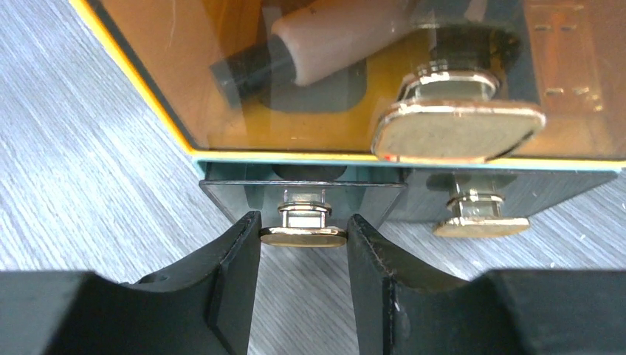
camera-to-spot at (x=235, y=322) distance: 96 mm
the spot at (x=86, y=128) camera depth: 214 mm
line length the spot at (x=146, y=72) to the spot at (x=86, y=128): 174 mm
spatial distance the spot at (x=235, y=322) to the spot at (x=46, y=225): 162 mm
